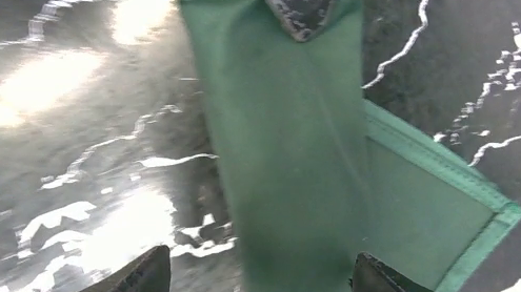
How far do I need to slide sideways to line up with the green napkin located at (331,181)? 31 millimetres right.
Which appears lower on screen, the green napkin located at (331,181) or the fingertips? The fingertips.
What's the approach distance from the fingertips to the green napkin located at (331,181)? About 37 millimetres.
